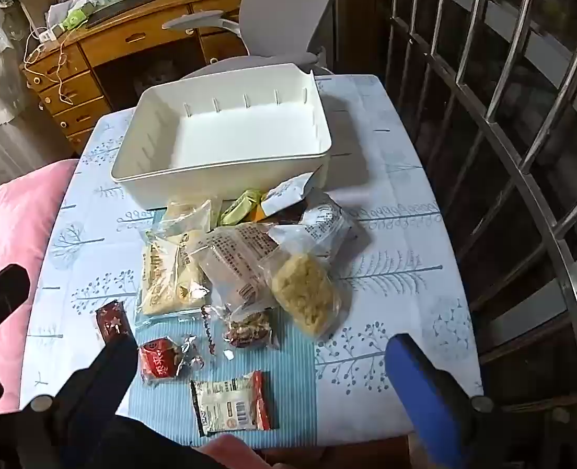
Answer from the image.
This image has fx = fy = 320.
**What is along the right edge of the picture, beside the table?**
It is a frame of metal bars, like a railing or grille.

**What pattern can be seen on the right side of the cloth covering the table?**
It has thin, dark, branch-like drawings of plants and trees on a pale background.

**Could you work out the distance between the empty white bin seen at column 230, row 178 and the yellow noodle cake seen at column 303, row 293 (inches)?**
~7.4 inches

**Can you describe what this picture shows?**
A robot's gripper hangs over a cloth-covered table holding an empty white plastic bin and a scattering of food-like packets, with wooden drawers and a grey chair behind.

